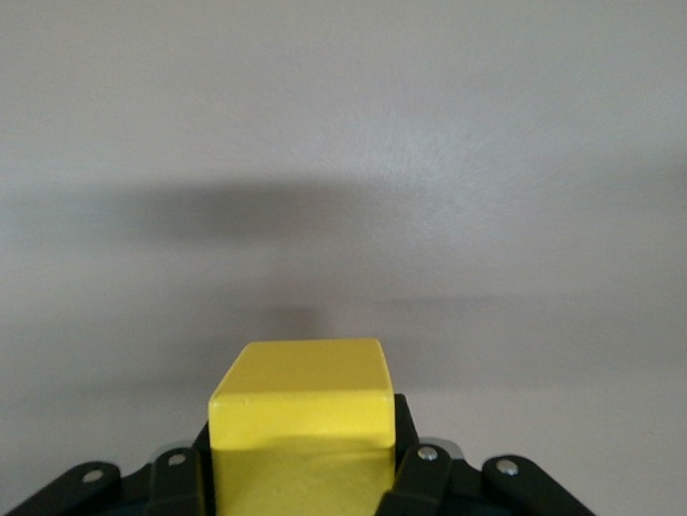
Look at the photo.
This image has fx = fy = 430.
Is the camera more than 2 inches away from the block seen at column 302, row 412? Yes.
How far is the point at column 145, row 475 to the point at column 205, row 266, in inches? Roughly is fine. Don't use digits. Four inches.
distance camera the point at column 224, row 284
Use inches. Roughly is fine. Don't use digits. Eight inches.
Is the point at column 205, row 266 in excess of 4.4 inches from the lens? Yes.
